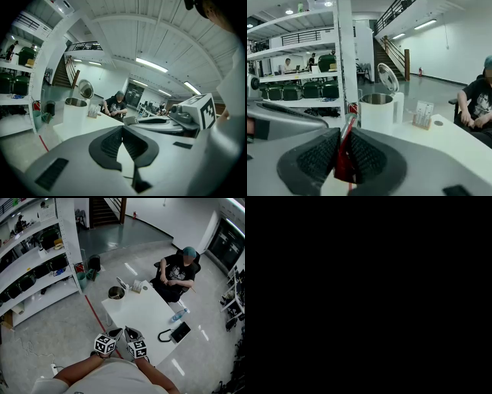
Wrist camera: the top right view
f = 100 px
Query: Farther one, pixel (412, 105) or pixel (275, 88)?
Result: pixel (412, 105)
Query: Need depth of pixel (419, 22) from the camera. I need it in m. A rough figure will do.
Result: approximately 3.6 m
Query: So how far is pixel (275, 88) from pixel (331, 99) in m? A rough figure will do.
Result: approximately 1.0 m
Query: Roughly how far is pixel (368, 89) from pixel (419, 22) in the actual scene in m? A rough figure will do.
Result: approximately 3.8 m
